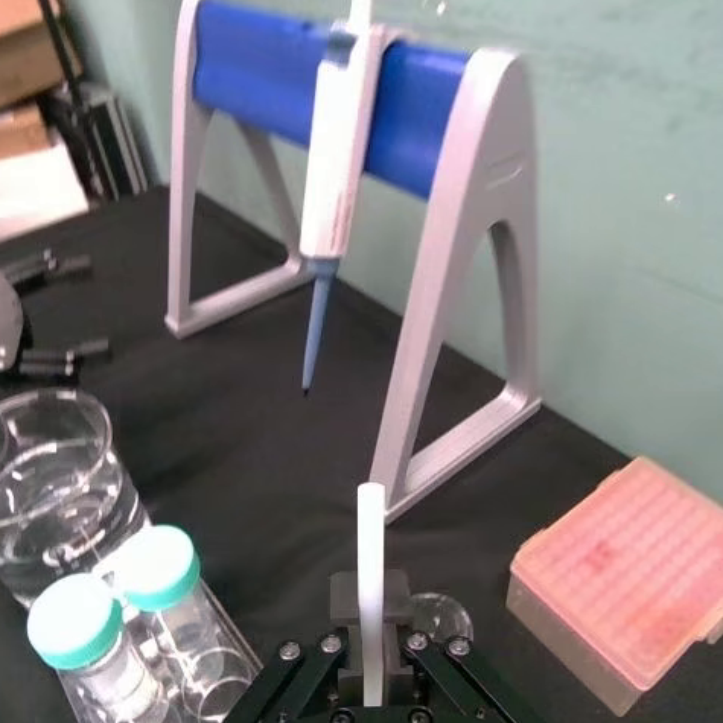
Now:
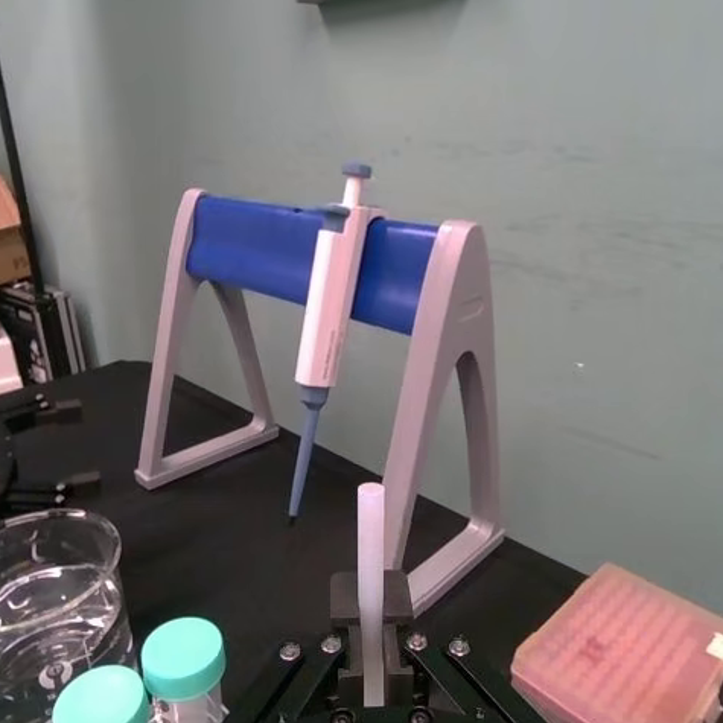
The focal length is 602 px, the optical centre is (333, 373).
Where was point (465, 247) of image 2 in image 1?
[497, 94]
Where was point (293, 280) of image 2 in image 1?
[301, 120]
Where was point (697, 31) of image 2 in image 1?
out of view
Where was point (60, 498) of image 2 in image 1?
[69, 368]
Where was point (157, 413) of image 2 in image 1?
[178, 262]
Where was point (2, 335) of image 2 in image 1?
[58, 143]
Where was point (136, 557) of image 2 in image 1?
[162, 413]
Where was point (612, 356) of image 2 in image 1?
[711, 189]
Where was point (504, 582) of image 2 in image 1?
[531, 456]
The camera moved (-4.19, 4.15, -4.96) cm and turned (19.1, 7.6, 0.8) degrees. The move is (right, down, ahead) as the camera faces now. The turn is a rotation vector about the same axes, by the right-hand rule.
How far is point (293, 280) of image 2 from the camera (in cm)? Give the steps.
Same point in image 1: (301, 120)
Lens distortion: small
With the camera's turn undone = (301, 120) rotated by (-19.1, -7.6, -0.8) degrees = (223, 333)
Shift in x = 223 - 293 = -70 px
Pixels from centre = 223 - 333 = -110 px
Depth = (focal length · move right - pixels from centre · move ahead) / shift = (602 · (-4.19) - (-110) · (-4.96)) / (-70) = (-2522.38 - 545.6) / (-70) = -3067.98 / (-70) = 43.8 cm
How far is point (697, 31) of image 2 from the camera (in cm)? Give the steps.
Same point in image 1: out of view, so can't triangulate
Depth ≈ 53.8 cm
